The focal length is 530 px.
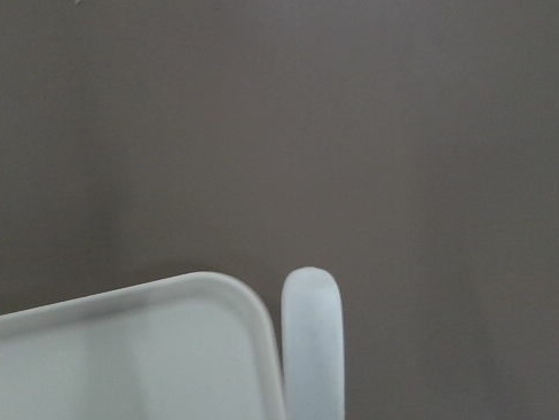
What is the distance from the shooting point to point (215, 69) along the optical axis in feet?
0.902

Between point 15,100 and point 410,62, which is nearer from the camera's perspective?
point 15,100

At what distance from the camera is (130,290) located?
0.251 m

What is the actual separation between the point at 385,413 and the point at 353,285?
0.063 meters

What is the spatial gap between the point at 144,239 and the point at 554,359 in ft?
0.702

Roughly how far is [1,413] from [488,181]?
0.856 ft

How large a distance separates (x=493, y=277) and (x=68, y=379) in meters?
0.212

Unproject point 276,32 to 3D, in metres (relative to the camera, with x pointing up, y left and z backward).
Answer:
(0.094, 0.002, -0.281)

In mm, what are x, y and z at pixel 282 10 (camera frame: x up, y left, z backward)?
(107, -2, -283)

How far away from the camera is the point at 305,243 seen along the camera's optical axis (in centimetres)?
26.7

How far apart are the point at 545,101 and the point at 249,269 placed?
18.6cm

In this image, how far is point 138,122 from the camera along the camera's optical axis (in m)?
0.267

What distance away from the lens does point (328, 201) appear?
271mm

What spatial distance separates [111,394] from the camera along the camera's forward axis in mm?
247

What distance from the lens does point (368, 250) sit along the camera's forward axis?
0.270 metres

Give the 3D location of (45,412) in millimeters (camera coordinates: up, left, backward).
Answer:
(-91, 106, -243)

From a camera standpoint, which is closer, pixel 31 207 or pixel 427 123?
pixel 31 207

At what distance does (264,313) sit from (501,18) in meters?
0.207

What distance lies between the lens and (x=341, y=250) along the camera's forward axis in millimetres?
269

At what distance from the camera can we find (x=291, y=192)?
270 mm
